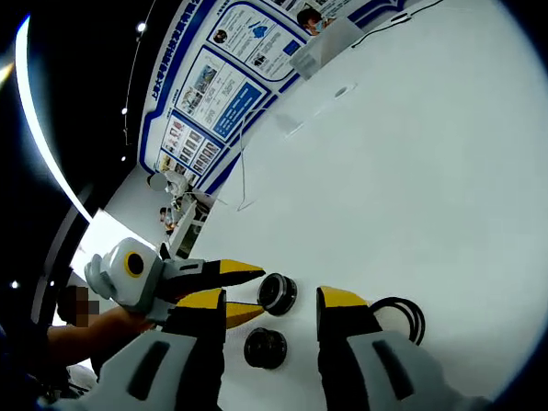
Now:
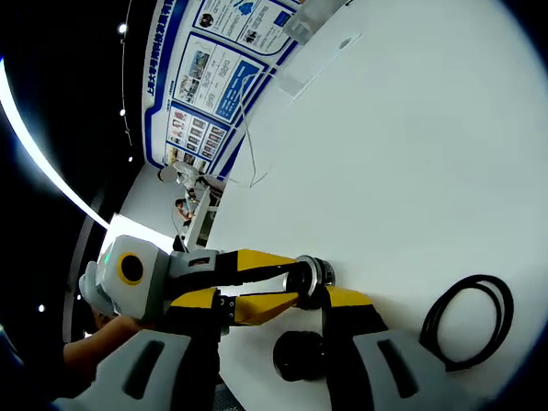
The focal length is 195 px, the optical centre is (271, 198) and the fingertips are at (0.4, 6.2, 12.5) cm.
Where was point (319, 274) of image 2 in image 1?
[285, 287]
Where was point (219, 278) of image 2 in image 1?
[204, 280]
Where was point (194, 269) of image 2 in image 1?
[184, 273]
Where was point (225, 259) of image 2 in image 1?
[210, 266]
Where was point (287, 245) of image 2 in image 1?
[260, 258]
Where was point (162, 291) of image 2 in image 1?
[155, 288]
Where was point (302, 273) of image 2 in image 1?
[271, 286]
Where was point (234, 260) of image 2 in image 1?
[218, 267]
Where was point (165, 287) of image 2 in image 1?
[157, 285]
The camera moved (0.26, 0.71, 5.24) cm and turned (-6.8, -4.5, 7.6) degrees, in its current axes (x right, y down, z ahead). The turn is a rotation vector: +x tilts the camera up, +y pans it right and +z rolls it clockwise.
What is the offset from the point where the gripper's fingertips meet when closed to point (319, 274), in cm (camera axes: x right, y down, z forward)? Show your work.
Same point in image 1: (285, 287)
Lens distortion: too large to triangulate
Depth ≈ 12.3 cm
Right of the camera ≈ 3.3 cm
Down from the camera ≈ 5.2 cm
Offset = (right, down, depth) − fingertips = (3.3, 5.2, 12.3) − (0.4, 6.2, 12.5) = (2.9, -1.0, -0.2) cm
Between the fingers? maybe
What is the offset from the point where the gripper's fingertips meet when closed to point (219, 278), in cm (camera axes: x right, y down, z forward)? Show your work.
Same point in image 1: (204, 280)
Lens distortion: too large to triangulate
Depth ≈ 15.0 cm
Right of the camera ≈ -4.4 cm
Down from the camera ≈ 6.7 cm
Offset = (right, down, depth) − fingertips = (-4.4, 6.7, 15.0) − (0.4, 6.2, 12.5) = (-4.8, 0.5, 2.5) cm
Between the fingers? no
